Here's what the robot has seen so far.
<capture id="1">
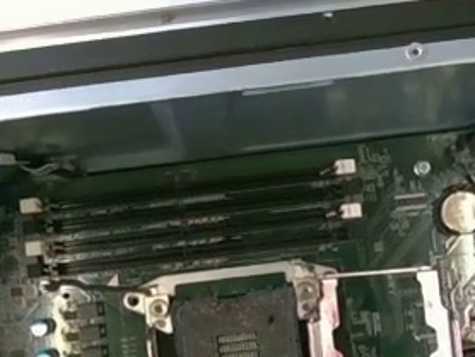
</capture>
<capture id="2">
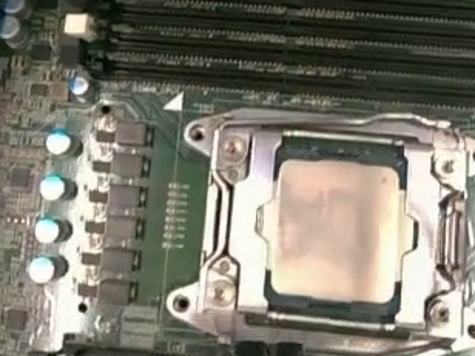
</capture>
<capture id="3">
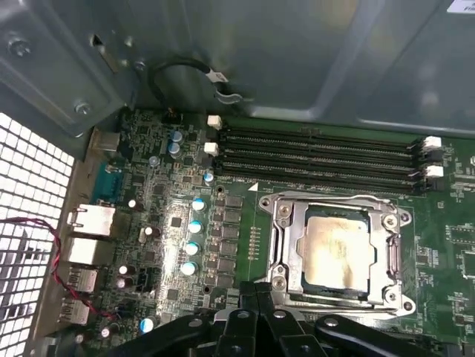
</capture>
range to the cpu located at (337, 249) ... 7.3 inches.
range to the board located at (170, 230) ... 7.8 inches.
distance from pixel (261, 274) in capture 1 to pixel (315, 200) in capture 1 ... 1.7 inches.
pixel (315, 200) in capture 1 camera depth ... 12.8 inches.
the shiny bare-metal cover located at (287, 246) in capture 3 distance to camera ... 7.4 inches.
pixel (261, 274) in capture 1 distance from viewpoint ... 12.7 inches.
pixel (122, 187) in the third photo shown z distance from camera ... 8.1 inches.
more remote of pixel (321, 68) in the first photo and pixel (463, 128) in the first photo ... Pixel (463, 128) in the first photo.
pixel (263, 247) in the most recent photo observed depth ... 7.6 inches.
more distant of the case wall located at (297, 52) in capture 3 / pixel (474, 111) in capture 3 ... Pixel (474, 111) in capture 3.
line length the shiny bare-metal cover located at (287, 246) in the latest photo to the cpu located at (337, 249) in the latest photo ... 1.2 inches.
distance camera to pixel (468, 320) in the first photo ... 12.6 inches.
